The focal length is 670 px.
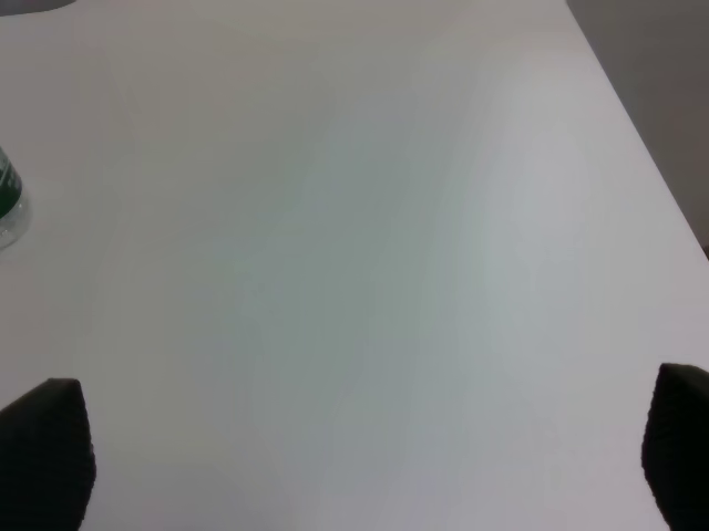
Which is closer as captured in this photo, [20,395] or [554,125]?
[20,395]

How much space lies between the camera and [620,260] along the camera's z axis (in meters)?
0.401

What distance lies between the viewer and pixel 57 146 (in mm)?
462

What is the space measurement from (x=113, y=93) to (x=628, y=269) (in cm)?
37.7

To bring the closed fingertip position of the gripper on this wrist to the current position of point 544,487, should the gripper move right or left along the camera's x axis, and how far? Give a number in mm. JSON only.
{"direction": "right", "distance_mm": 86}

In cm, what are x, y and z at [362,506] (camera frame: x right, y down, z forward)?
(0.5, 11.0, 31.1)

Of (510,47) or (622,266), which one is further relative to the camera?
(510,47)

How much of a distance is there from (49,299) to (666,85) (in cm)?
75.6

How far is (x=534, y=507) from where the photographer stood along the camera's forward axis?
31.1 centimetres

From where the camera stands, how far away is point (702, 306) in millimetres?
380

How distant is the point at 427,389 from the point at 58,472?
26.0 centimetres

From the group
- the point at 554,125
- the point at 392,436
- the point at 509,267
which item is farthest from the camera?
the point at 554,125

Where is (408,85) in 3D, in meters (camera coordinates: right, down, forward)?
(0.042, -0.139, 0.504)

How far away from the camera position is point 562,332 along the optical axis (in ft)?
1.213

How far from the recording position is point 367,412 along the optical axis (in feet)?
1.115

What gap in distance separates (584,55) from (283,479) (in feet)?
1.316

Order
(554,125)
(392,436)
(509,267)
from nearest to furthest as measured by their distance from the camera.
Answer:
(392,436), (509,267), (554,125)

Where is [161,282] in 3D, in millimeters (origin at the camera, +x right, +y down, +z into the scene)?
(-111, 8, 390)

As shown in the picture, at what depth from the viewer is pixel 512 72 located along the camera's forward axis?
513mm

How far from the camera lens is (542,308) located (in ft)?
1.245

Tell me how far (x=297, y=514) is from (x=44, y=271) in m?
0.210

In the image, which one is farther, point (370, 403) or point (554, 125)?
point (554, 125)

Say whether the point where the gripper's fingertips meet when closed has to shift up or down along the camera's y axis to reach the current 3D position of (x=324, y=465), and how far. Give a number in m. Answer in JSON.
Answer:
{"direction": "down", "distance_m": 0.064}

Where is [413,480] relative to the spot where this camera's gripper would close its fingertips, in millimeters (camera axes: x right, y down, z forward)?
(25, 70, 199)

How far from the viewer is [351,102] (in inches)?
19.37

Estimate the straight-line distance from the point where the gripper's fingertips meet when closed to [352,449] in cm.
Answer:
21.6

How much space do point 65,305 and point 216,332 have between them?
89 millimetres
